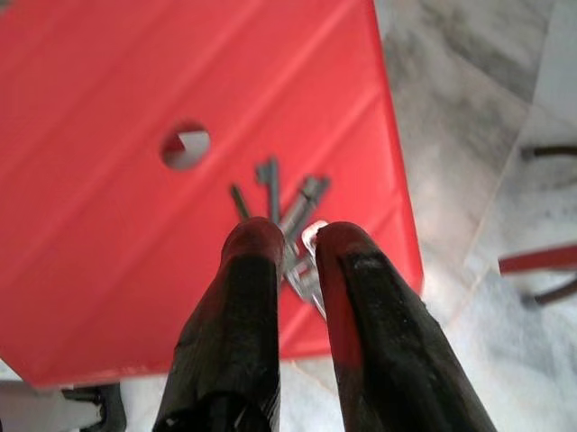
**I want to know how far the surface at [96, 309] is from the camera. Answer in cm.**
21.4 cm.

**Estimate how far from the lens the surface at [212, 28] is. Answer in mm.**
243 mm.

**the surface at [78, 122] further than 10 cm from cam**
Yes.

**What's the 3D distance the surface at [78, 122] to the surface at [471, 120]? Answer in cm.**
67.3 cm.

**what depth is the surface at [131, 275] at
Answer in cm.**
21.7 cm.

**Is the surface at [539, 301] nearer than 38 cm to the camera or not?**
No.

